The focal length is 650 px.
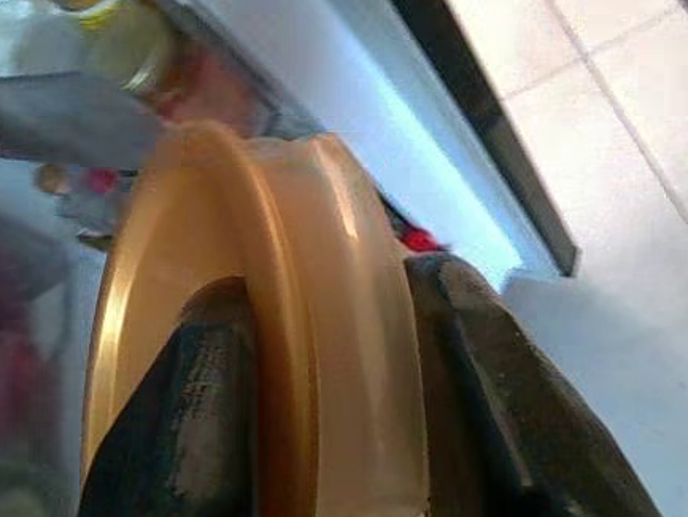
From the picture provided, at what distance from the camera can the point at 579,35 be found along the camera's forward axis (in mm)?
866

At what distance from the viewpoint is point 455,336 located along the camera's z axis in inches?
2.90

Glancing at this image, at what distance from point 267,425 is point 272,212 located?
2.7 cm

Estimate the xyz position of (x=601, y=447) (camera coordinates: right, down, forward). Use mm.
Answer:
(25, 18, 66)

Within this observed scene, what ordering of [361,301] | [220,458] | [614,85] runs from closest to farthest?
[220,458]
[361,301]
[614,85]

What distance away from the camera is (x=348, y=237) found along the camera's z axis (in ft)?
0.276

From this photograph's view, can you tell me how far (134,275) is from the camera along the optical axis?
0.171m

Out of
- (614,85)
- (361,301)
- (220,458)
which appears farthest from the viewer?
(614,85)

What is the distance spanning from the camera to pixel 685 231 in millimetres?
743

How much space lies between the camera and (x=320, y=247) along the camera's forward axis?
0.270 feet

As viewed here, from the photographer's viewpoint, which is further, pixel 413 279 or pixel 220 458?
pixel 413 279

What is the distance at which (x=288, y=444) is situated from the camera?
73mm

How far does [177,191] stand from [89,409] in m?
0.070

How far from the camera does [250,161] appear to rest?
0.094m

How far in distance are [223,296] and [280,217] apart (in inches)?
0.53

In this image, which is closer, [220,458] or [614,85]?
[220,458]

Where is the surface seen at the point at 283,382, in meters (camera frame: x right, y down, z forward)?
(-0.007, 0.014, 0.074)

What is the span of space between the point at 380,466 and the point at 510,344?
0.021 meters

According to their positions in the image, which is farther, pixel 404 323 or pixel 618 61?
pixel 618 61

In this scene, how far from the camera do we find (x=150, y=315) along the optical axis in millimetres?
168

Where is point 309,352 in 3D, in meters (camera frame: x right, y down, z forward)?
(-0.004, 0.011, 0.075)

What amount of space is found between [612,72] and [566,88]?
0.057 meters
